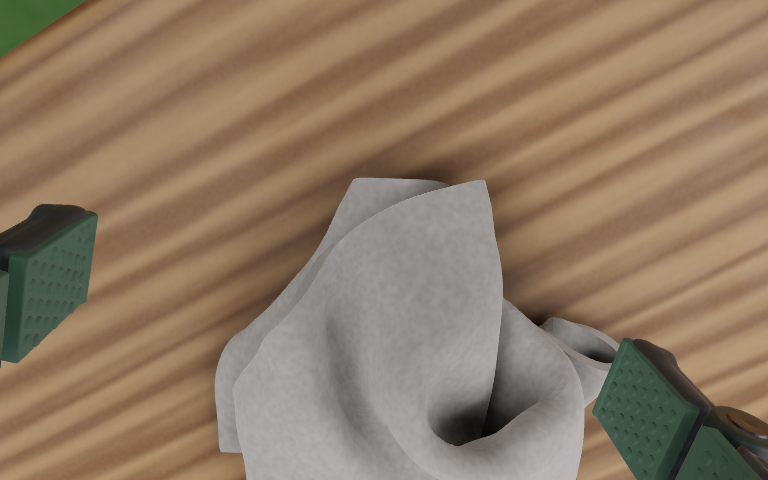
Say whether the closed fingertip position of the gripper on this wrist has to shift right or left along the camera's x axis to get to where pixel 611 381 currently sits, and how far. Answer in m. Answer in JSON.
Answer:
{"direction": "right", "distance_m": 0.067}

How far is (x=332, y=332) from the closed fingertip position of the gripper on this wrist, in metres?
0.063

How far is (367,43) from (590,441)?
0.633ft

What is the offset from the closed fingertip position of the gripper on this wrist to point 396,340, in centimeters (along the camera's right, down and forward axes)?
(1.0, 1.2, 4.0)

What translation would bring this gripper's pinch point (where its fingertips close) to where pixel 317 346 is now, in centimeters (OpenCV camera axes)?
(-1.7, 1.6, 5.0)

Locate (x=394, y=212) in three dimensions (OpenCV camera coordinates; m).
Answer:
(0.003, -0.009, 0.213)

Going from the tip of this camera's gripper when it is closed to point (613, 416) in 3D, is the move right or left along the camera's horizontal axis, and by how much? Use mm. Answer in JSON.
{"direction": "right", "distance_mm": 66}

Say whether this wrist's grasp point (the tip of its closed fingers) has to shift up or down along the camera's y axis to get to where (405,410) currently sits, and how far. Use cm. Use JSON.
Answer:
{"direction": "down", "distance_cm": 3.3}

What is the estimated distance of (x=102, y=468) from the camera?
0.281 m

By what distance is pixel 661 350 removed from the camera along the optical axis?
16.7 centimetres

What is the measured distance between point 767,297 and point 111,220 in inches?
10.33

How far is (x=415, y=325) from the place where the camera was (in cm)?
20.5

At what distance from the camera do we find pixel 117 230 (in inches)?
9.72

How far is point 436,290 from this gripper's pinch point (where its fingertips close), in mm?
45

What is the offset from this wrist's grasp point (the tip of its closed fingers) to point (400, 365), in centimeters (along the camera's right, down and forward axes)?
(1.1, 1.9, 3.5)

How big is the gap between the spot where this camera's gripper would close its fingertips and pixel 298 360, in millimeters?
53

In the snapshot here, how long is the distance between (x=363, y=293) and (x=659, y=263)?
0.122 meters

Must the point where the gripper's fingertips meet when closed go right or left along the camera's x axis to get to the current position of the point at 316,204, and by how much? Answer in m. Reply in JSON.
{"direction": "left", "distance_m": 0.020}

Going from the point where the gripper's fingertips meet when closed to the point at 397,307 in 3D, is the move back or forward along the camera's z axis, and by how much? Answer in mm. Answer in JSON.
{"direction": "forward", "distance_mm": 42}

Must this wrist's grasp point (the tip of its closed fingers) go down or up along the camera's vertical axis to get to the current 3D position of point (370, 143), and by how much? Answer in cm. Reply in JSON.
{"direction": "up", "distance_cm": 5.6}
